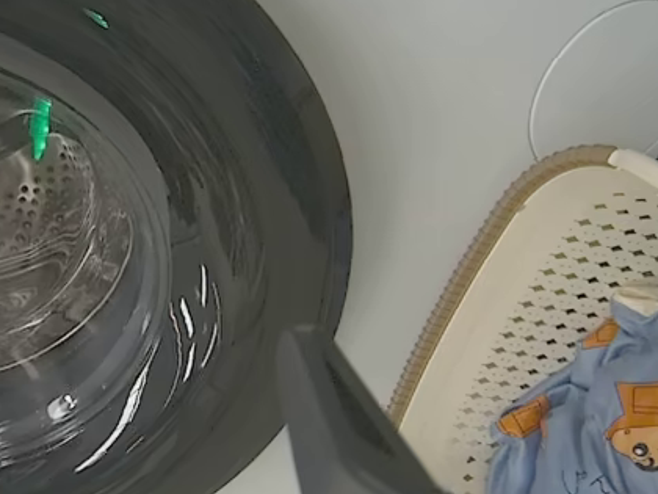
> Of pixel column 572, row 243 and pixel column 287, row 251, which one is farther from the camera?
pixel column 572, row 243
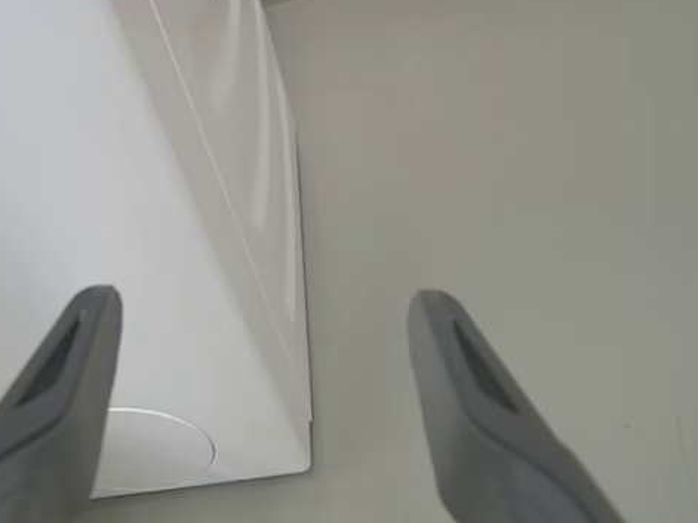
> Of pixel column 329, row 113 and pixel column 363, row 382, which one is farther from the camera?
pixel column 329, row 113
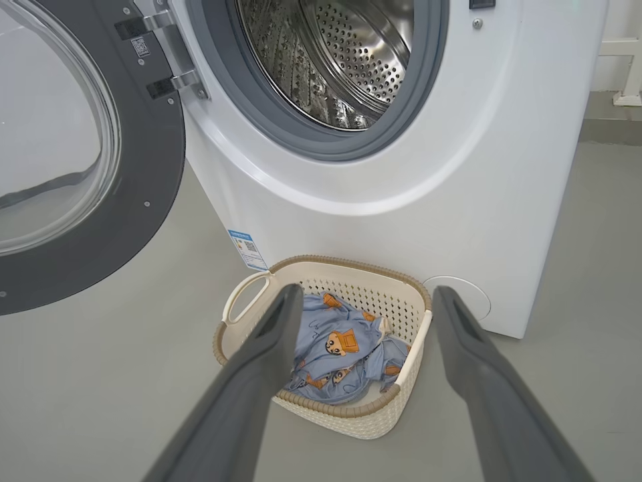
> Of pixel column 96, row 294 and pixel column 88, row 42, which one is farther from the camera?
pixel column 96, row 294
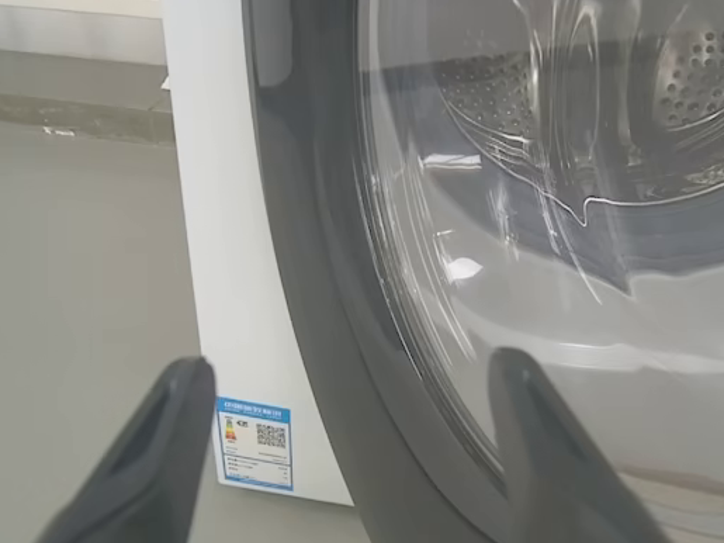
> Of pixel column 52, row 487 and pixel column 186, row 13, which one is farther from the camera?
pixel column 52, row 487
